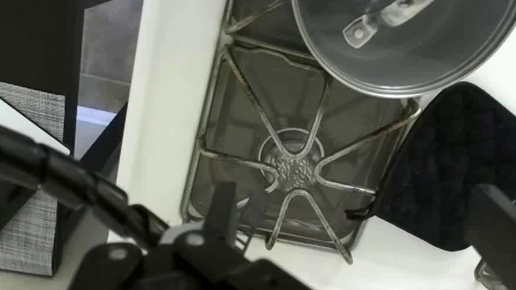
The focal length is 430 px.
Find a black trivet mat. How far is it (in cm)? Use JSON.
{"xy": [454, 163], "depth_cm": 47.6}
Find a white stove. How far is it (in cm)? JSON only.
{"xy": [174, 87], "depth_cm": 43.3}
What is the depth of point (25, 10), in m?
0.55
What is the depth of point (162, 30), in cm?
40.6
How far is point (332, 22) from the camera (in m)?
0.33
